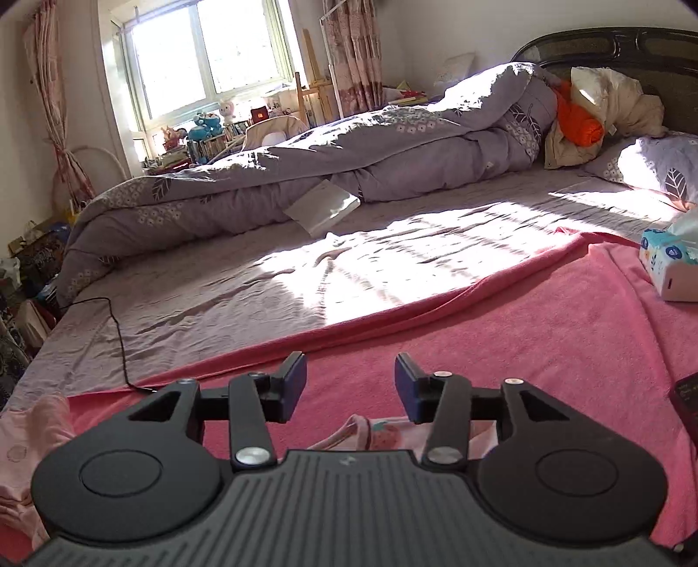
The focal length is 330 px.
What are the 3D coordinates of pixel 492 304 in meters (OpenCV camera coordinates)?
(0.172, 0.025, 0.371)

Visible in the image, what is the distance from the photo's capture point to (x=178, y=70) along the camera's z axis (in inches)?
85.79

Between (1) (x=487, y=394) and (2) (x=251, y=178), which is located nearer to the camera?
(1) (x=487, y=394)

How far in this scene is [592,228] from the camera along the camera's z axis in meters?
0.481

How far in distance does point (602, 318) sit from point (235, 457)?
39.2 centimetres

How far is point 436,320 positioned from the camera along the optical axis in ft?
1.198

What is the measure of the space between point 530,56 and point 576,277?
4.179 ft

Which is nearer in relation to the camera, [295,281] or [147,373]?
[147,373]

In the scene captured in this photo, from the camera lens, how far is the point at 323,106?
202.5 cm

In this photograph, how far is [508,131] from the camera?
823 mm

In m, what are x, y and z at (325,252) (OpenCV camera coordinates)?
(-0.046, -0.056, 0.582)

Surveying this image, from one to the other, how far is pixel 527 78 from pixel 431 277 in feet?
2.834

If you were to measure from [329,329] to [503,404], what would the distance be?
0.285m

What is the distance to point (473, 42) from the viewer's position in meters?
1.367

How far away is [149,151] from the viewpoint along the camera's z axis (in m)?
2.347

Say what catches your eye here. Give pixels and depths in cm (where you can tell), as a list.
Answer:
- grey quilt [306, 162]: 80.1 cm
- tissue pack [668, 266]

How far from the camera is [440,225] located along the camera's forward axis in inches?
24.43

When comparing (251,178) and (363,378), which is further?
(251,178)
